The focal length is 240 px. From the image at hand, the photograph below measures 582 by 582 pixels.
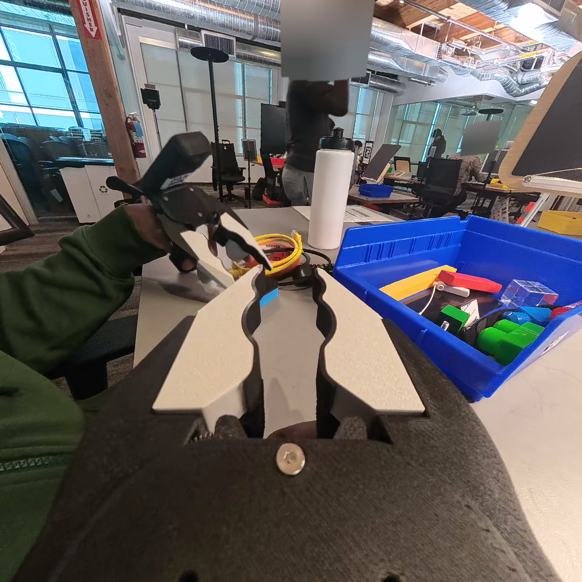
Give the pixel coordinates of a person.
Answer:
(315, 132)

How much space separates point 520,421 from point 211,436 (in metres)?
0.264

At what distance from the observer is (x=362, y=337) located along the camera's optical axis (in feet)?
0.282

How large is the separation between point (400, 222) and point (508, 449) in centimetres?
27.6

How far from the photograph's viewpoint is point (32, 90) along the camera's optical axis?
3.664 meters

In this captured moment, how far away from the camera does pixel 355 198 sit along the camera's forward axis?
248.0 centimetres

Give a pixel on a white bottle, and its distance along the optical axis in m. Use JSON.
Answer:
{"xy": [330, 195], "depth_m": 0.471}

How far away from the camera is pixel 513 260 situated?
0.381 m

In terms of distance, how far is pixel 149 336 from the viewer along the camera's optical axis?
26.8 centimetres

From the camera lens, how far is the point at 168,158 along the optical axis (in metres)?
0.258

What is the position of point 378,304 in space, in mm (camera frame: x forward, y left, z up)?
(269, -96, -15)

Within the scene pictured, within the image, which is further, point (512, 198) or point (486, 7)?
point (512, 198)

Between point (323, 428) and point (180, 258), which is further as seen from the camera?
point (180, 258)

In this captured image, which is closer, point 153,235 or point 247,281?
point 247,281

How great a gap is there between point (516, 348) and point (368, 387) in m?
0.259

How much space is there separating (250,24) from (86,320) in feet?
18.537

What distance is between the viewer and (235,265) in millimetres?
396

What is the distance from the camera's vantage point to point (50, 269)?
30.2 cm

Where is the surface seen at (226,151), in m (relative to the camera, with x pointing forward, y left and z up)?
(4.066, 1.078, 2.329)
